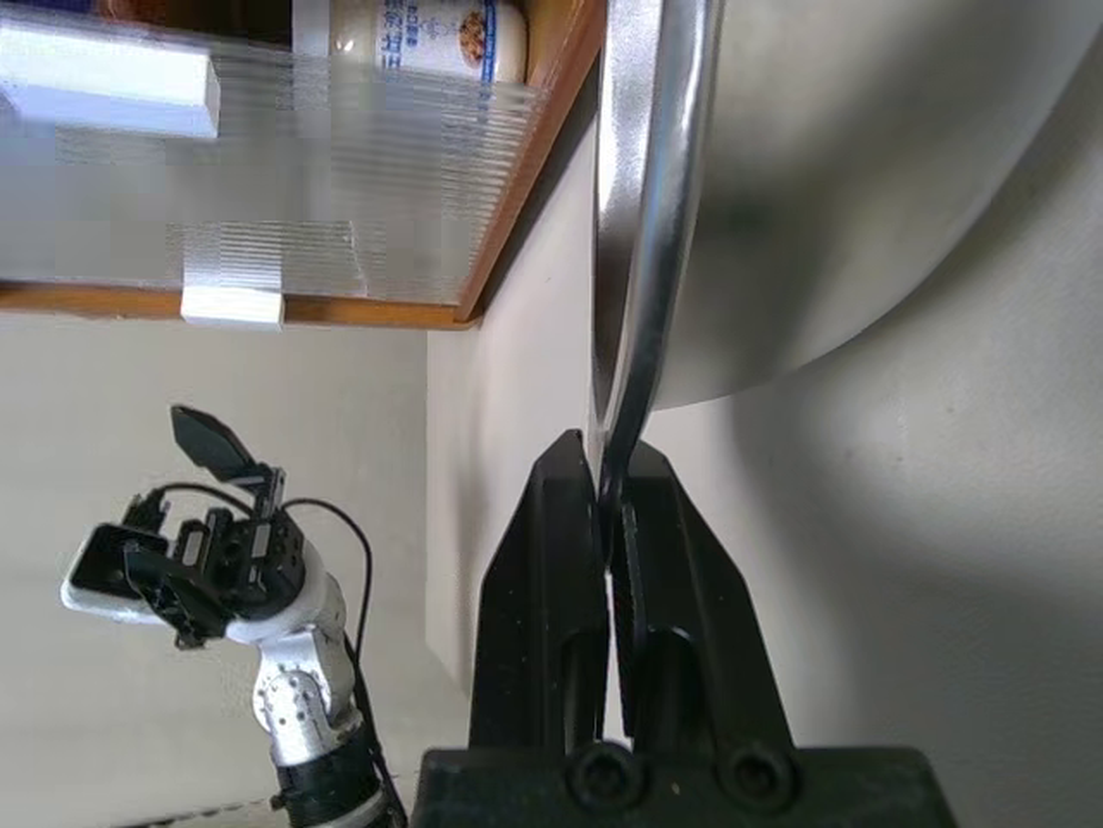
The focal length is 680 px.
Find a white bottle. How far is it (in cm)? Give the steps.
Pixel: (469, 38)
Edges: (331, 41), (526, 41)
Size in pixels = 526 − 331 = 195 px
Physical size ≈ 7.5 cm
Depth = focal length × physical size ÷ size in pixels = 680 × 7.5 ÷ 195 = 26.2 cm
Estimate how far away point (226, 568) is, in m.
0.359
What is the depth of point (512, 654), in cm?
6.7
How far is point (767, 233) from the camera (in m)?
0.086
